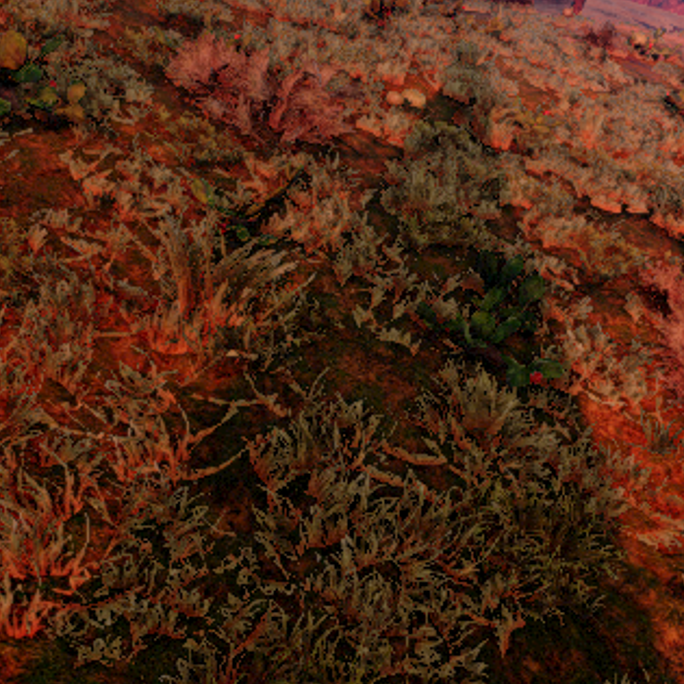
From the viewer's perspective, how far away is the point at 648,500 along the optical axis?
2.93 m

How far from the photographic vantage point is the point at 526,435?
3.05m

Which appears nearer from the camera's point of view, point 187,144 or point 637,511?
point 637,511

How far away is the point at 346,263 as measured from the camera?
12.3 feet

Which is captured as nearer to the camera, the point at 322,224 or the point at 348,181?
the point at 322,224

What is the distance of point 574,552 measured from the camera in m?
2.55

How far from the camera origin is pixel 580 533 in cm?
259

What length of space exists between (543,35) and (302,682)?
1095cm

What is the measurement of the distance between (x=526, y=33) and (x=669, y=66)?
129 inches

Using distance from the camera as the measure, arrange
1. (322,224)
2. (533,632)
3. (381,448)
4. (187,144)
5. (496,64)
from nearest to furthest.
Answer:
1. (533,632)
2. (381,448)
3. (322,224)
4. (187,144)
5. (496,64)

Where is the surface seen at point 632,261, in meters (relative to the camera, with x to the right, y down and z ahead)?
(1.96, -0.54, 4.55)

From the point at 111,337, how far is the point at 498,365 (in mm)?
1737

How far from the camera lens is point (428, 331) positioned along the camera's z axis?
358 centimetres

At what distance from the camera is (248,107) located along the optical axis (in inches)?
181

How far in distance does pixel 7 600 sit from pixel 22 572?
154 millimetres

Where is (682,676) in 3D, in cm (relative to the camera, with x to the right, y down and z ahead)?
(116, 113, 231)

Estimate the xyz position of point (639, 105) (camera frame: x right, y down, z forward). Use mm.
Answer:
(3723, -2955, 8452)

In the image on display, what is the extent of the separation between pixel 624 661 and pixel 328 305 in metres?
2.01

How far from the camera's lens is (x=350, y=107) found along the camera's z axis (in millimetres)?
5795

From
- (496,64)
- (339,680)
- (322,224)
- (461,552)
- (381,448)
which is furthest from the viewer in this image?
(496,64)

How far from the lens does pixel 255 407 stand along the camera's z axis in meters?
2.88

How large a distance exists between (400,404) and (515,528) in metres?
0.74

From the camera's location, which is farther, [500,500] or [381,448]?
[381,448]
